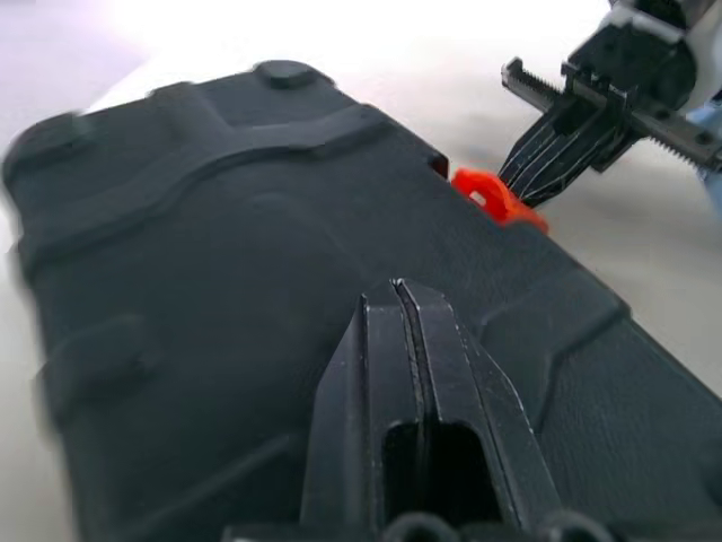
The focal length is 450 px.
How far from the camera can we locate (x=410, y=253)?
0.123 m

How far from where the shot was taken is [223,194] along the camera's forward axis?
141 mm

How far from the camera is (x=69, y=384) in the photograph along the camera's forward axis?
9.9 cm

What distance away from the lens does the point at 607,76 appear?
191 mm

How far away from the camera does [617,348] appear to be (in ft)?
0.348

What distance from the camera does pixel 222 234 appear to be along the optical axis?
128 mm

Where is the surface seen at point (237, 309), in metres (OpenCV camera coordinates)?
(-0.030, 0.009, 0.109)

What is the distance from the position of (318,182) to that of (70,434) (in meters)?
0.096

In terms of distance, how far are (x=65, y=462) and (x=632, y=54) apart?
0.790ft

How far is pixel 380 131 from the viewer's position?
0.167 metres

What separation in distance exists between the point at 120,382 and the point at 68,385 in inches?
0.48

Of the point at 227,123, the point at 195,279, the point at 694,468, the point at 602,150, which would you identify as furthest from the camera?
the point at 602,150

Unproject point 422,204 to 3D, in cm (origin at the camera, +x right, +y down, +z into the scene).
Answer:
(1.9, -2.1, 13.7)

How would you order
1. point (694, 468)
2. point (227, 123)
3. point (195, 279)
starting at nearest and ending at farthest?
point (694, 468) < point (195, 279) < point (227, 123)

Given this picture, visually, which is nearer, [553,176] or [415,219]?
[415,219]

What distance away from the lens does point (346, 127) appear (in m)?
0.166

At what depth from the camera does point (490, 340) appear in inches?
4.16

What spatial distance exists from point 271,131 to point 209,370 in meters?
0.098

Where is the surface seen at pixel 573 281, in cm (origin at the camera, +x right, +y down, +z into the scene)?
(5.6, 0.2, 11.8)

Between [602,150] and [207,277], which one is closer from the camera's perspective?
[207,277]

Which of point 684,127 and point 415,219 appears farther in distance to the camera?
point 684,127

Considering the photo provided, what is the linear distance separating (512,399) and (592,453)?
4.1 centimetres

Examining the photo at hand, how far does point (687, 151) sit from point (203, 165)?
19.2cm
